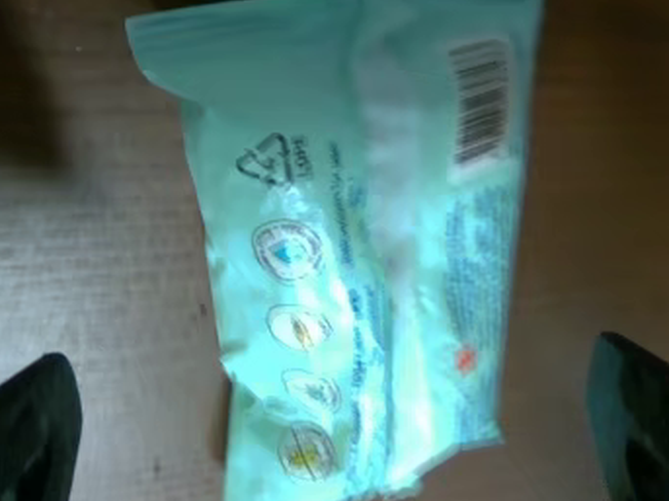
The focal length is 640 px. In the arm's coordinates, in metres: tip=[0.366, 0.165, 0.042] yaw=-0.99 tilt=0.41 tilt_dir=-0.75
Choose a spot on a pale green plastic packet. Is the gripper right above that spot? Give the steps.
Pale green plastic packet: at (350, 84)
Going straight down, the gripper lands at: (252, 299)
Gap right in the image ≈ 0.017 m
Gap up in the image ≈ 0.043 m
Image right, in the arm's axes = (cos(yaw), sin(yaw)) = (cos(-0.99), sin(-0.99)) = (0.549, -0.836)
Image up, in the arm's axes = (-sin(yaw), cos(yaw)) = (0.836, 0.549)
Move = gap right × image right + gap up × image up = 0.017 × (0.549, -0.836) + 0.043 × (0.836, 0.549) = (0.045, 0.009) m
New position = tip + move = (0.366, 0.165) + (0.045, 0.009) = (0.411, 0.174) m
Length of the move = √(0.045² + 0.009²) = 0.046 m
Lined up (within 0.02 m)? 0.046 ≥ 0.02, so no
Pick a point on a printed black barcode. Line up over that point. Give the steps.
Printed black barcode: at (480, 57)
Going straight down, the gripper lands at: (252, 299)
Gap right in the image ≈ 0.048 m
Gap up in the image ≈ 0.045 m
Image right, in the arm's axes = (cos(yaw), sin(yaw)) = (cos(-0.99), sin(-0.99)) = (0.549, -0.836)
Image up, in the arm's axes = (-sin(yaw), cos(yaw)) = (0.836, 0.549)
Move = gap right × image right + gap up × image up = 0.048 × (0.549, -0.836) + 0.045 × (0.836, 0.549) = (0.064, -0.015) m
New position = tip + move = (0.366, 0.165) + (0.064, -0.015) = (0.430, 0.150) m
Length of the move = √(0.064² + (-0.015)²) = 0.066 m
Lined up before the move (within 0.02 m)? 0.066 ≥ 0.02, so no
